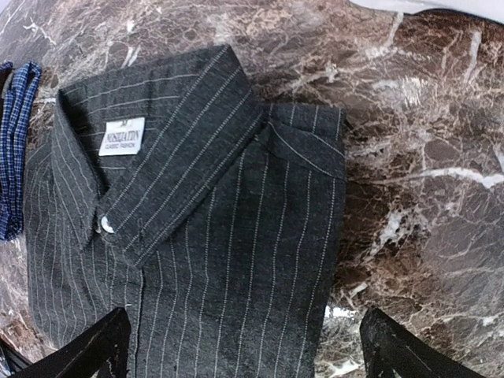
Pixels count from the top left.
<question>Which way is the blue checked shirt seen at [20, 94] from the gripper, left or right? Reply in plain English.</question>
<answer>The blue checked shirt seen at [20, 94] is positioned to the gripper's left.</answer>
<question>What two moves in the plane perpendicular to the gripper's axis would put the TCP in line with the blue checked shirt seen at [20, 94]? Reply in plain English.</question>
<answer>To line the gripper up with the blue checked shirt seen at [20, 94] in its own frame, it should move 260 millimetres left and 91 millimetres up.</answer>
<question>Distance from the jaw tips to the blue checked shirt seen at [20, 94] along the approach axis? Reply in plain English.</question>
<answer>The blue checked shirt seen at [20, 94] lies ahead of the gripper tips, along the gripper axis, by 184 millimetres.</answer>
